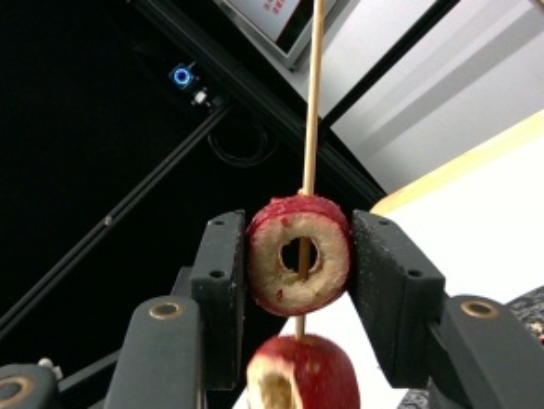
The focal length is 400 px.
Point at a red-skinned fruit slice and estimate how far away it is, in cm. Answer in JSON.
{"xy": [303, 395], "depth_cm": 9.7}
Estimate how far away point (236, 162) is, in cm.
147.4
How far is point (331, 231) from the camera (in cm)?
10.3
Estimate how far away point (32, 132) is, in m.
1.215
